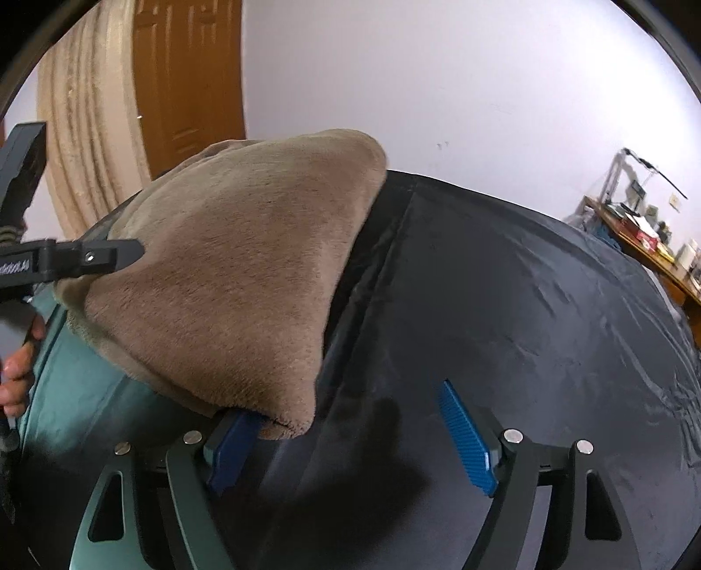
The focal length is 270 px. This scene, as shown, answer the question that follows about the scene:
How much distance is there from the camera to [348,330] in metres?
0.171

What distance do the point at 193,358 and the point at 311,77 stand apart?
1569 millimetres

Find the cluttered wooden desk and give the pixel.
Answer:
[644,246]

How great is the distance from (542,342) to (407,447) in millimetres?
132

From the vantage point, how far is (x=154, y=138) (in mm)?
767

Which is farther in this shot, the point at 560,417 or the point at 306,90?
the point at 306,90

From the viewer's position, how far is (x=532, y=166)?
1.050 meters

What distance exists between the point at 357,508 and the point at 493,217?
337 millimetres

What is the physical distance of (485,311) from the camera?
7.38 inches

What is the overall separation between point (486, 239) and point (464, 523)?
25.9 cm

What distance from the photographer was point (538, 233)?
0.959 feet

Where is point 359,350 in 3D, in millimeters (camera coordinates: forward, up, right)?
(161, -25, 1)

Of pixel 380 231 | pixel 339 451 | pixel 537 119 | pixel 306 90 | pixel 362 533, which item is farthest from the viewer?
pixel 306 90

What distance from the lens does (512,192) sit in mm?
1193

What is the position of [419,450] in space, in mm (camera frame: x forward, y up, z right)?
(121, -70, 31)

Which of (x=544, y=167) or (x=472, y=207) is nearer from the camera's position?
(x=472, y=207)

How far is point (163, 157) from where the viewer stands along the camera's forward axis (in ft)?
2.860

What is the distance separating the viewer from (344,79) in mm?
1012
